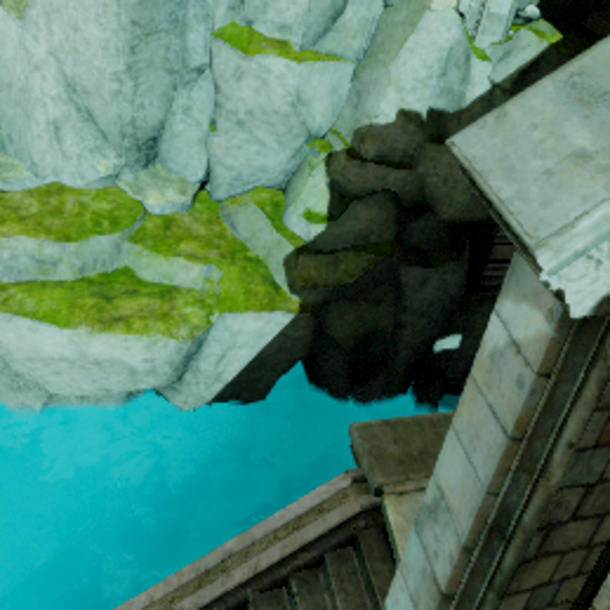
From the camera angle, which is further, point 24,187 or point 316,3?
point 24,187

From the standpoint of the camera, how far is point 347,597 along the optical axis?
773cm

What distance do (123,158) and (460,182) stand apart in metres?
6.25

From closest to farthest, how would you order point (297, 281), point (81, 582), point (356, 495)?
point (356, 495), point (81, 582), point (297, 281)

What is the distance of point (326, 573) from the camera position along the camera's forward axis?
26.5 ft

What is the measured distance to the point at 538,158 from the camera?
2.98 meters

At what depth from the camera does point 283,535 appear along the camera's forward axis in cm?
823

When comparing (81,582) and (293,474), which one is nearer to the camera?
(81,582)

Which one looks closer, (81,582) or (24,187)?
(81,582)

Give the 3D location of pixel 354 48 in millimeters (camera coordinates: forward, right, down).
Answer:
(13852, 951, -4921)

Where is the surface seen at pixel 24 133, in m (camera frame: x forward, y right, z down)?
(14.23, -4.88, -3.19)

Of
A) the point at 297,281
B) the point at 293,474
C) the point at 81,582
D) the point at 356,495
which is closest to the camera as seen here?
the point at 356,495

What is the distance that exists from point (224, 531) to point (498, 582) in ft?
33.6

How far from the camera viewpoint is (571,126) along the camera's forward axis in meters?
2.98

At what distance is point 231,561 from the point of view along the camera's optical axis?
8.35 meters

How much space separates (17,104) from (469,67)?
8147 millimetres

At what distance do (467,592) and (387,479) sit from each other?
11.7 ft

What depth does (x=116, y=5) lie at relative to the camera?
1249cm

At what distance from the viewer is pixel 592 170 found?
2787 millimetres

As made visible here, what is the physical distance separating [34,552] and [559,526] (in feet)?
36.3

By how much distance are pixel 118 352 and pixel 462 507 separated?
32.0 feet

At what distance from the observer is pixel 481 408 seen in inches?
158

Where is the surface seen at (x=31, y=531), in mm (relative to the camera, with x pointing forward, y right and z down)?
(13799, -4137, 3393)
